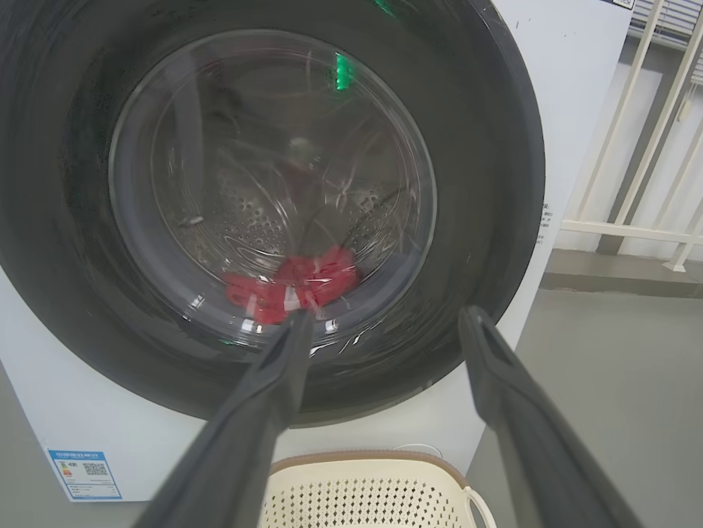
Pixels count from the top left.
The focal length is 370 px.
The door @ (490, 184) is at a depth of thirty-two centimetres.
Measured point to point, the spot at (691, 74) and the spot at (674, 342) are ninety-four centimetres apart.
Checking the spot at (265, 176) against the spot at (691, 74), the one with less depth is the spot at (265, 176).
